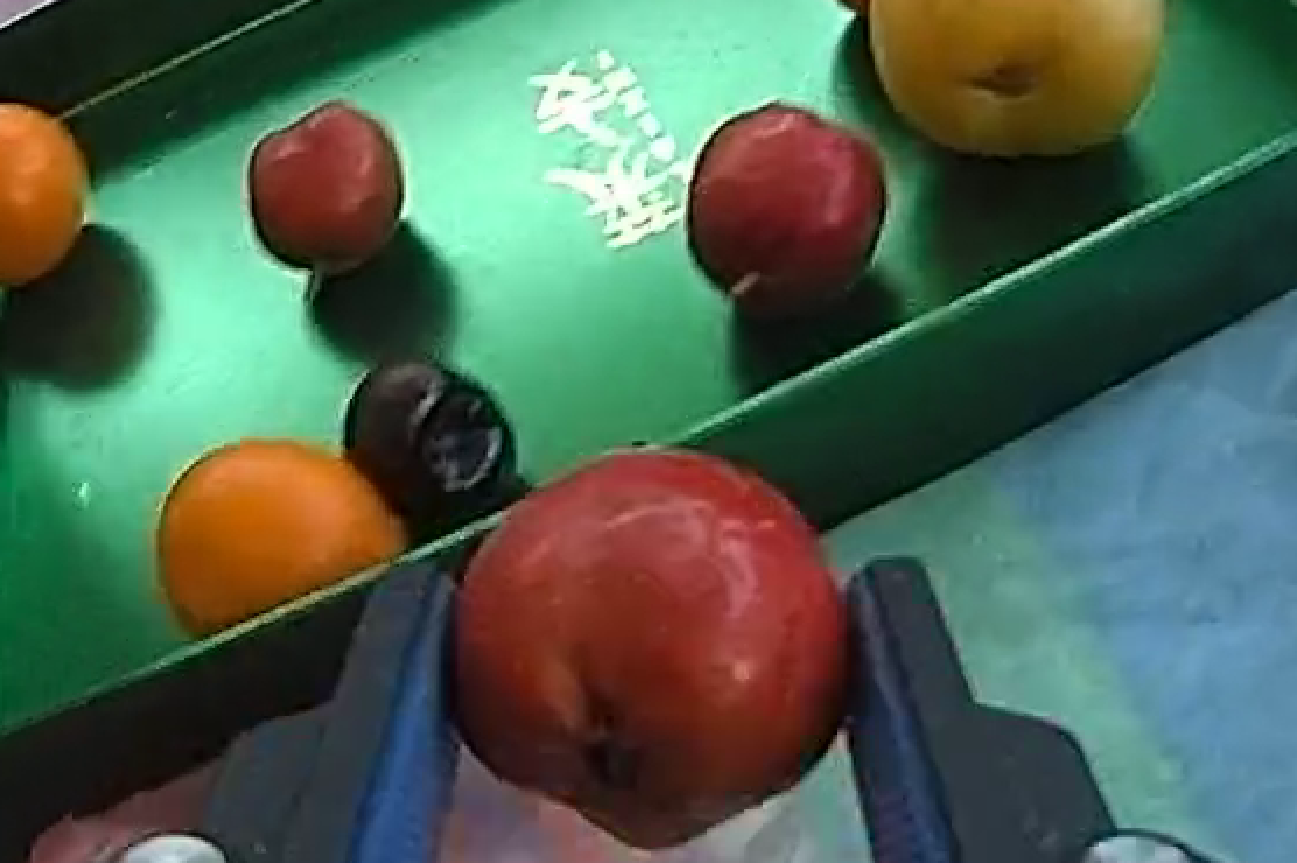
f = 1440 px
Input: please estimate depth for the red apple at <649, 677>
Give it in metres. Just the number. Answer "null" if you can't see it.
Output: 0.102
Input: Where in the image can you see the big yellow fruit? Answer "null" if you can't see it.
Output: <1018, 19>
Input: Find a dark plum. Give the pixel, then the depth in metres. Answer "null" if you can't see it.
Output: <435, 432>, 0.222 meters
